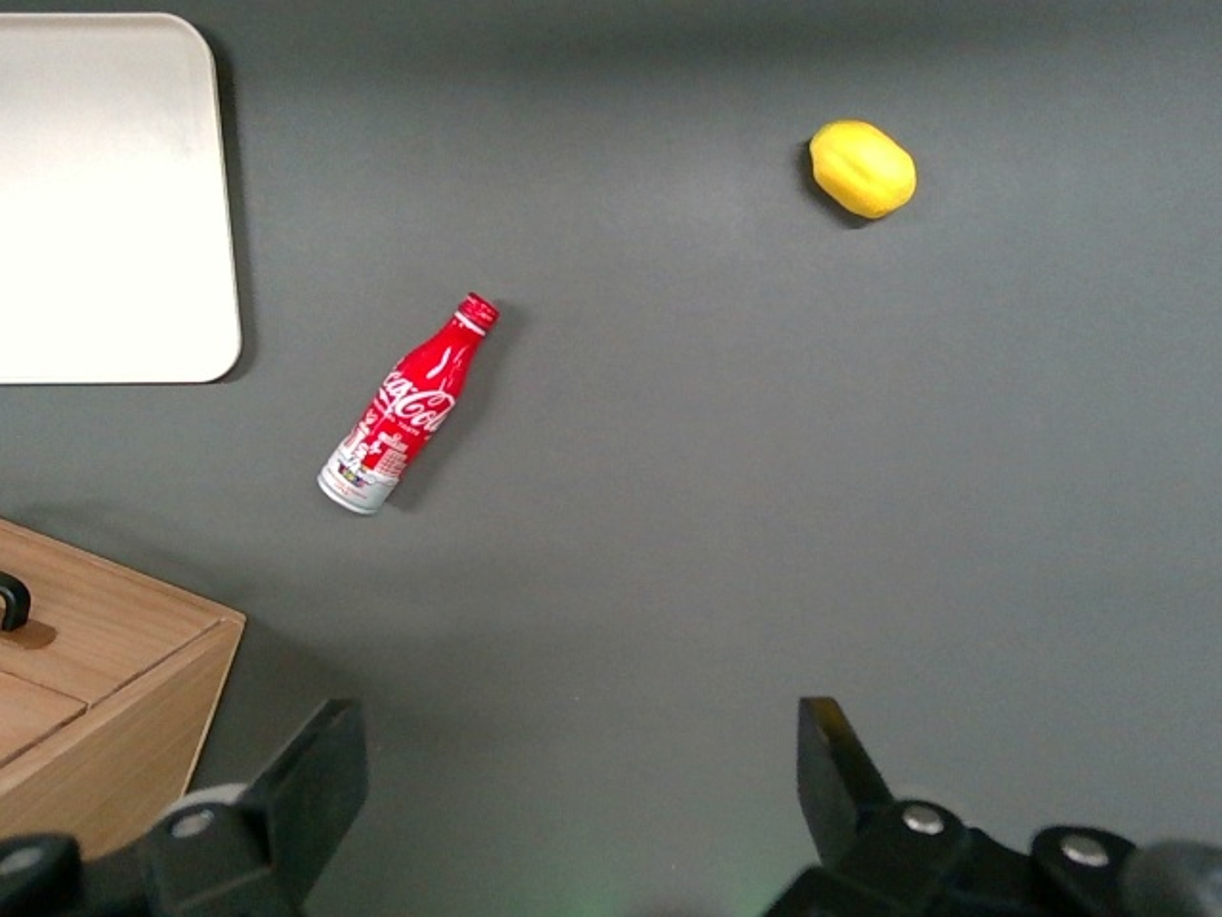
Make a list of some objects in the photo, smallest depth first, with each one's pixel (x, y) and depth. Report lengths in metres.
wooden drawer box: [111, 684]; 0.474 m
yellow lemon: [856, 163]; 0.519 m
red coca-cola bottle: [419, 394]; 0.533 m
white tray: [117, 253]; 0.567 m

